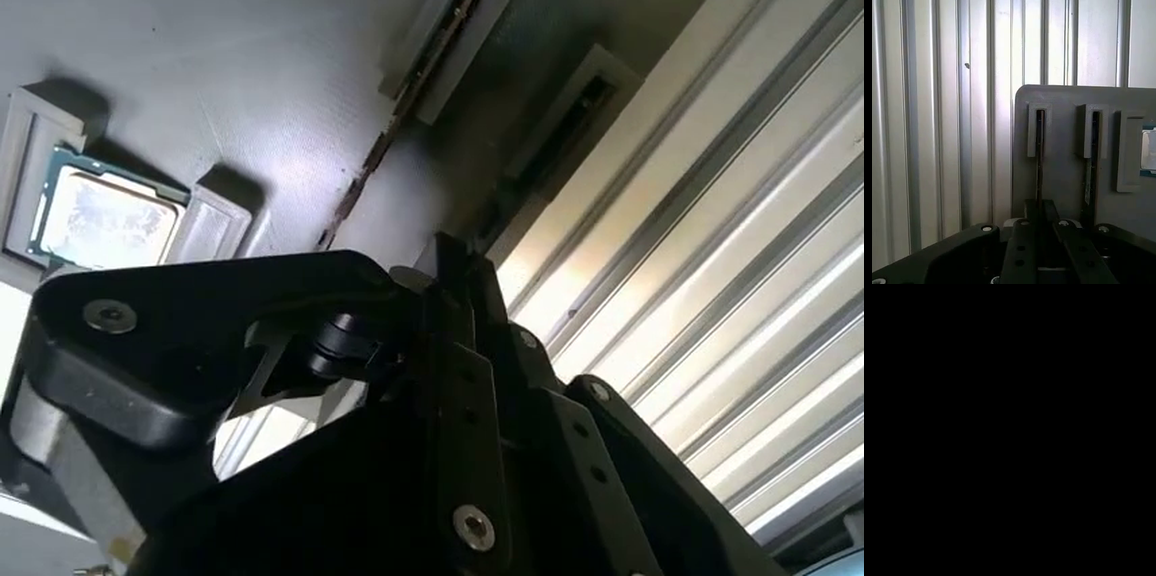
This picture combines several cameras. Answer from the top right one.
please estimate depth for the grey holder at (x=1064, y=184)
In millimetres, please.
168 millimetres
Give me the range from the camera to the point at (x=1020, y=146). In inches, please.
6.6 inches
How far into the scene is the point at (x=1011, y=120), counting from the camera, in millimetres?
173 millimetres
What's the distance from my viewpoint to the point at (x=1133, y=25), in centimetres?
16.8 centimetres
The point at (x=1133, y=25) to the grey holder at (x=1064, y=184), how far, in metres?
0.127 metres
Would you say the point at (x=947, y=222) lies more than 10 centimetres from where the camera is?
Yes
